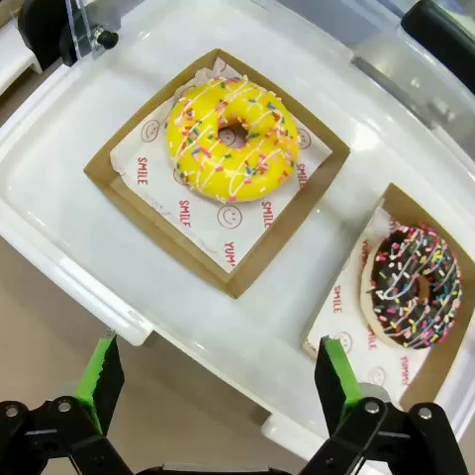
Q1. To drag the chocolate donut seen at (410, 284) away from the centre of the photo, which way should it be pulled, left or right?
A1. right

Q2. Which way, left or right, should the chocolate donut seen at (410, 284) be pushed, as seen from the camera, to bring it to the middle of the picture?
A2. left

